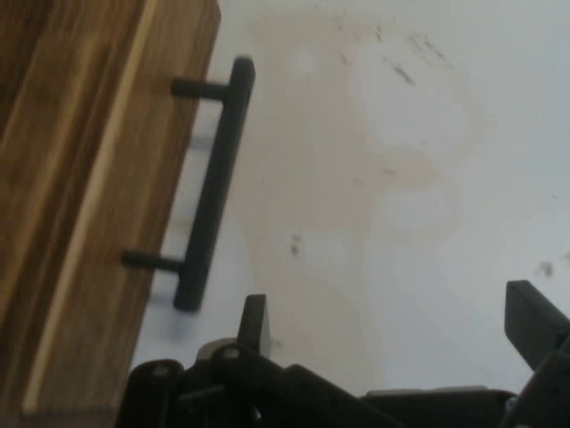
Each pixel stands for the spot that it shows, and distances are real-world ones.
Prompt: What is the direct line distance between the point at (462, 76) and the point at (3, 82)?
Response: ~32.8 cm

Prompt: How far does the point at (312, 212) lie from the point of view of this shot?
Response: ~41.3 cm

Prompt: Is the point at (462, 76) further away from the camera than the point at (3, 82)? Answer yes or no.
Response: Yes

